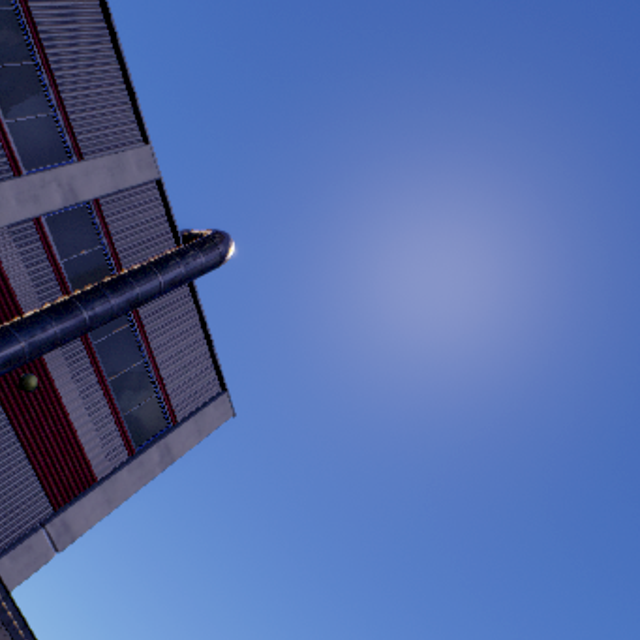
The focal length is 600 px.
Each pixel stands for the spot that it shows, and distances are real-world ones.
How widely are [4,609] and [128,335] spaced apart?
11.6 m

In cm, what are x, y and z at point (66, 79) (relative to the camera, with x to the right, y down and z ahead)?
(-661, -596, 1589)

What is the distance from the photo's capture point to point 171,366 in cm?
1849

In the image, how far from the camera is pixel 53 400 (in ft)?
49.5

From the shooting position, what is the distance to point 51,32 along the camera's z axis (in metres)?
15.6

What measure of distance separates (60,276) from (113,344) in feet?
7.97

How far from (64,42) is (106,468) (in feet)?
36.5

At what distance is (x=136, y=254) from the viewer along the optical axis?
17496 millimetres

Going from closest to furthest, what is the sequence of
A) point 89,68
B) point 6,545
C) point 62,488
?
point 6,545 → point 62,488 → point 89,68

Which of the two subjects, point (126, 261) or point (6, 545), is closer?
point (6, 545)

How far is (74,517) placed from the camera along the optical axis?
1517cm

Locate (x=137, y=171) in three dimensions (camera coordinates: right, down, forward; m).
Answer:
(-5.33, -4.04, 17.41)

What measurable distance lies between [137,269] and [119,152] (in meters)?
3.58

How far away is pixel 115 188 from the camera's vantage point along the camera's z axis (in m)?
16.7

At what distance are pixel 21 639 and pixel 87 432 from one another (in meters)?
9.97

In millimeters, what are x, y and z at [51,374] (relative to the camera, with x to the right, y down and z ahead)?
(-7083, 1478, 15087)

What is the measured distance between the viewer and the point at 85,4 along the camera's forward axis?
16451mm

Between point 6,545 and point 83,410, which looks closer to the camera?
point 6,545

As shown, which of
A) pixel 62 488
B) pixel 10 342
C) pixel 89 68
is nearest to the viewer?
pixel 10 342

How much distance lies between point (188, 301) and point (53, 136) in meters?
5.96

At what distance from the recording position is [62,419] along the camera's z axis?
602 inches

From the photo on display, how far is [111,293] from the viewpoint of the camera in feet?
47.8

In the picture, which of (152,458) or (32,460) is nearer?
(32,460)
